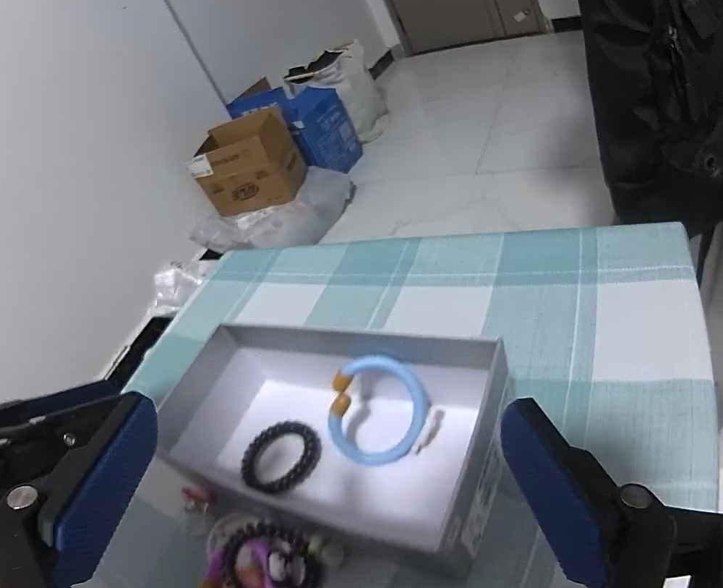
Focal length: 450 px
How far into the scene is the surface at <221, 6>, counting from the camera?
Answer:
~1258 mm
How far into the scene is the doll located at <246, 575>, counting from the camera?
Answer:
~187 mm
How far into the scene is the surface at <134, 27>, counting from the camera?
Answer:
~983 mm
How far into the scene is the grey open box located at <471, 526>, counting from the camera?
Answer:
~161 mm
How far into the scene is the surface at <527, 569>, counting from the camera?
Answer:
~160 mm
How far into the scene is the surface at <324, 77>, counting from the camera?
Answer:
~1386 mm
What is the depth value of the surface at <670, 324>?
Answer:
~213 mm
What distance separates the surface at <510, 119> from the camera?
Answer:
~1351 mm
